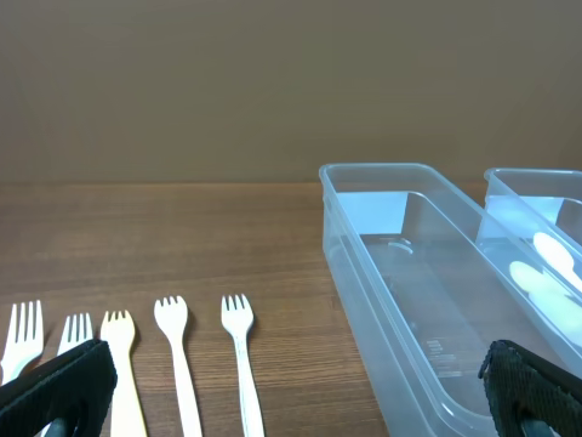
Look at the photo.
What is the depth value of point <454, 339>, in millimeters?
343 millimeters
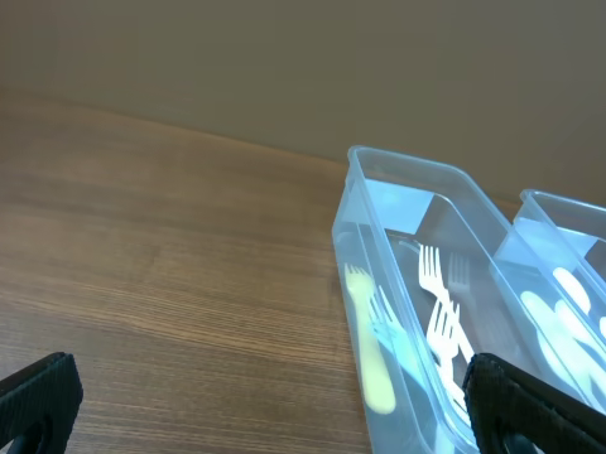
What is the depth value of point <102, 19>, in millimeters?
516 millimeters
